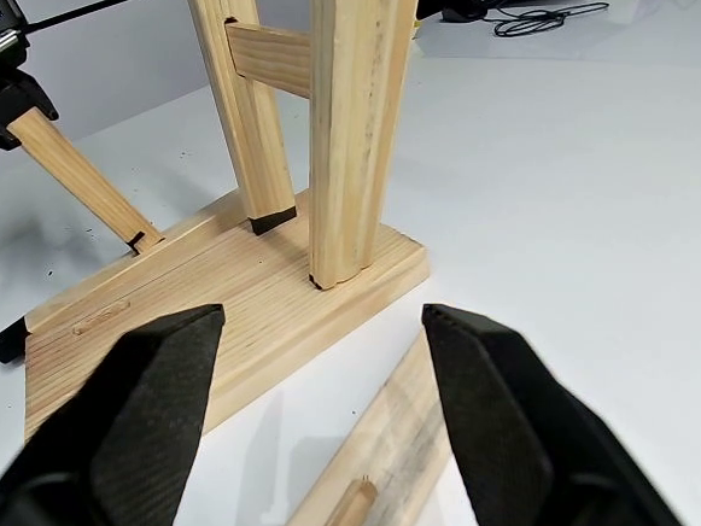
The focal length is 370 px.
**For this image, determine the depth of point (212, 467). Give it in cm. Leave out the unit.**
16.4

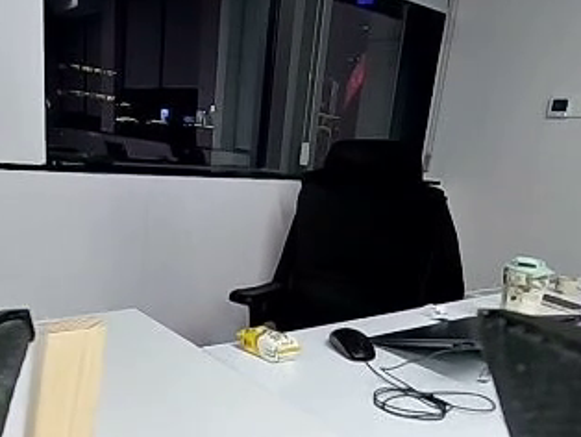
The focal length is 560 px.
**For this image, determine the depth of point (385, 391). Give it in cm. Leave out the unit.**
80.6

